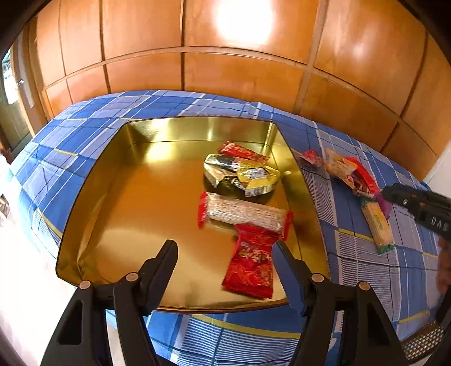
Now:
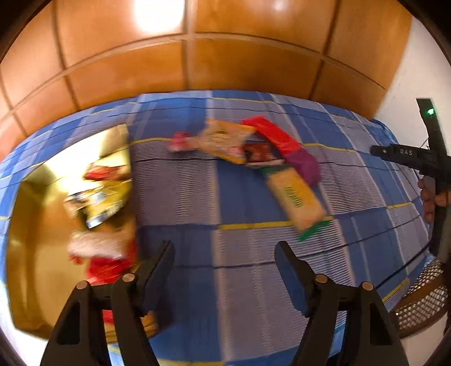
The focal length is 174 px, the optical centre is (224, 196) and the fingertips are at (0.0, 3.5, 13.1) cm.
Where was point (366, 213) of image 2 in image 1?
[410, 250]
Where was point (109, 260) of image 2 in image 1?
[264, 230]
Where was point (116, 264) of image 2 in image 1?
[270, 235]
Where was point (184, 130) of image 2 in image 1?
[311, 149]
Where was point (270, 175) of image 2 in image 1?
[366, 203]
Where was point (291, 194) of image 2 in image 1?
[377, 220]
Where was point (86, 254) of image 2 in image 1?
[233, 219]
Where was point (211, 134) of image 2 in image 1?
[335, 160]
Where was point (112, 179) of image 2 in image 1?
[261, 163]
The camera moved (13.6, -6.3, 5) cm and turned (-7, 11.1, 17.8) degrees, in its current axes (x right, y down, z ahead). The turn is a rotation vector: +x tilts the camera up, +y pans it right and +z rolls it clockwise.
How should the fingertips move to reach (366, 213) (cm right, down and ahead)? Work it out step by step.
In image 1: (410, 250)
Lens distortion: too large to triangulate
Depth by eye ≈ 22.9 cm
Right of the camera ≈ 25.0 cm
Down from the camera ≈ 3.0 cm
From the fingertips = (right, down, depth) - fingertips = (25.0, 3.0, 22.9) - (0.0, 3.5, 13.1) = (25.0, -0.5, 9.8) cm
Between the fingers? no
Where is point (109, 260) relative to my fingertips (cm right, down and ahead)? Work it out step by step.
In image 1: (264, 230)
Lens distortion: too large to triangulate
Depth by eye ≈ 14.6 cm
Right of the camera ≈ -12.3 cm
Down from the camera ≈ 6.8 cm
From the fingertips = (right, down, depth) - fingertips = (-12.3, 6.8, 14.6) - (0.0, 3.5, 13.1) = (-12.3, 3.3, 1.5) cm
Between the fingers? no
